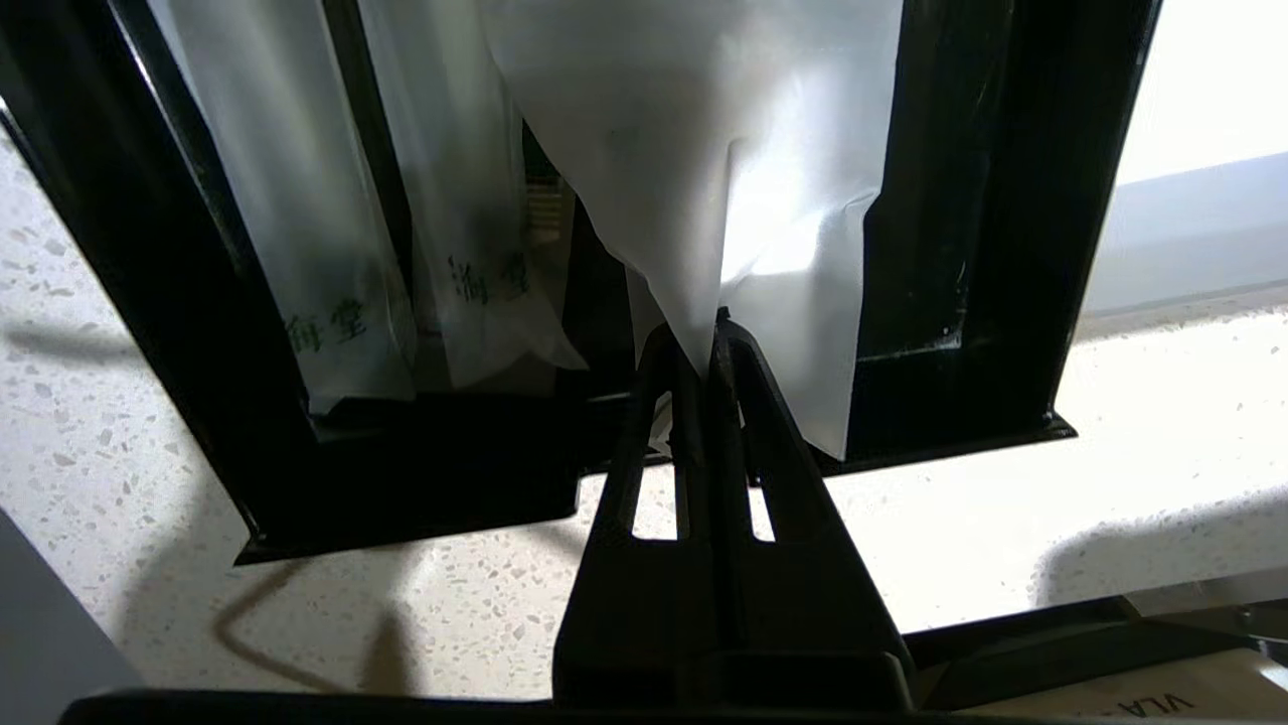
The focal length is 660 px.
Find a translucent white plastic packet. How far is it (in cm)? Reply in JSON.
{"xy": [253, 53], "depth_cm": 12.5}
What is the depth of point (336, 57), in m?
0.128
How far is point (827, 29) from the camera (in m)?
0.123
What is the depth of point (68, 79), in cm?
12.2
